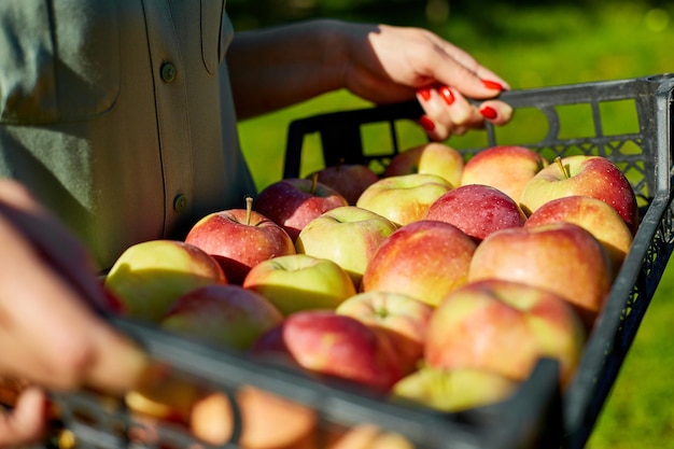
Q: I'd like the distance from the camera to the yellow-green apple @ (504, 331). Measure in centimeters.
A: approximately 68.5cm
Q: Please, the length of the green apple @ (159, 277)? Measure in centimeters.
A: approximately 6.5cm
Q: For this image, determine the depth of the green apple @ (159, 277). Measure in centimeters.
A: approximately 78.5cm
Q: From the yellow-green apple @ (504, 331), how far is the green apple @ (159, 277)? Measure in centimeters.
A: approximately 21.6cm
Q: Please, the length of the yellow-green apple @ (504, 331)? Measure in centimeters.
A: approximately 8.0cm
